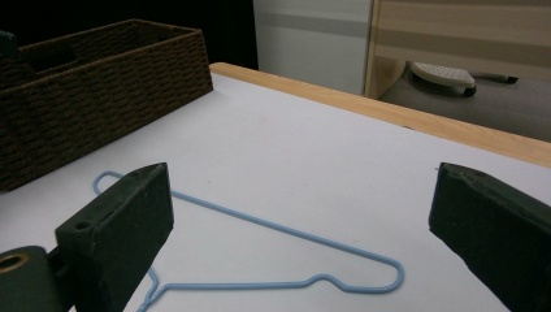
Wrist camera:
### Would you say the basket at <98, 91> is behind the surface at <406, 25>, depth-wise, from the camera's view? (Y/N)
N

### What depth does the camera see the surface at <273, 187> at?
~345mm

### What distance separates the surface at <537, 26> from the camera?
~1005mm

